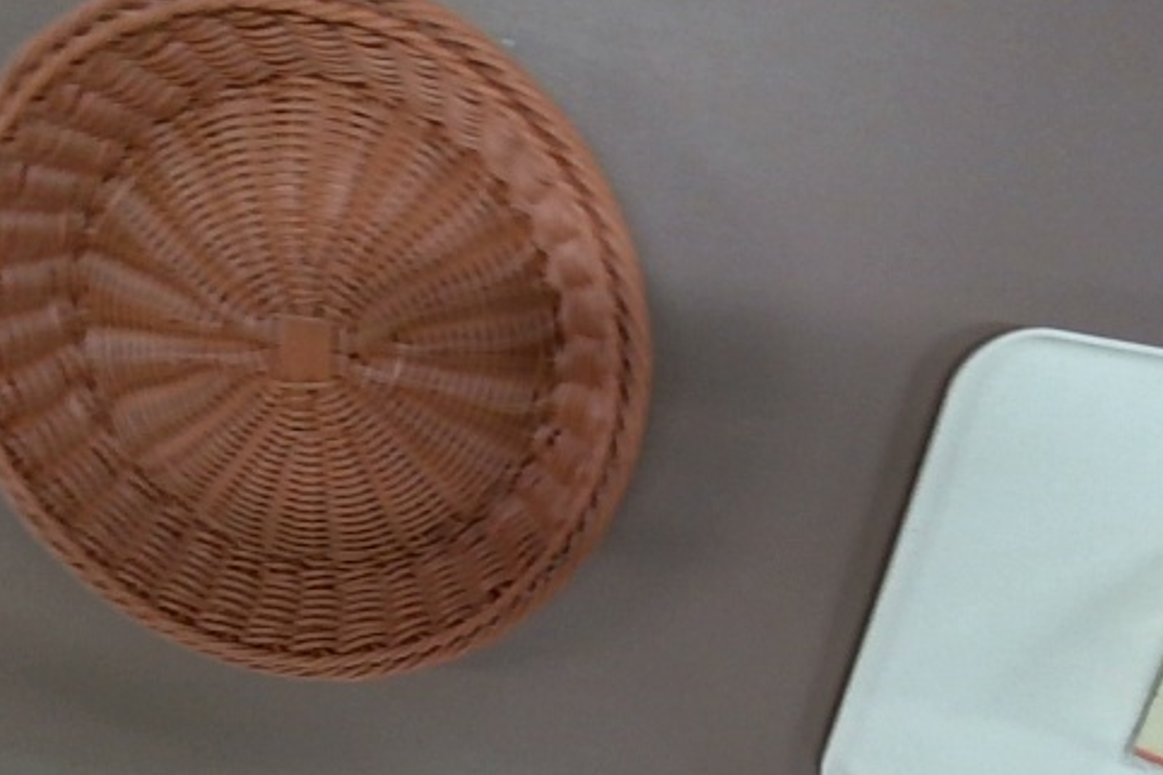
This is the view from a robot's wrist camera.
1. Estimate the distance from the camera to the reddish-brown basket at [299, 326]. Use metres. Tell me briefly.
The depth is 0.410 meters.
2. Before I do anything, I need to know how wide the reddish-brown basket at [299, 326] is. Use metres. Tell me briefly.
I'd estimate 0.287 meters.
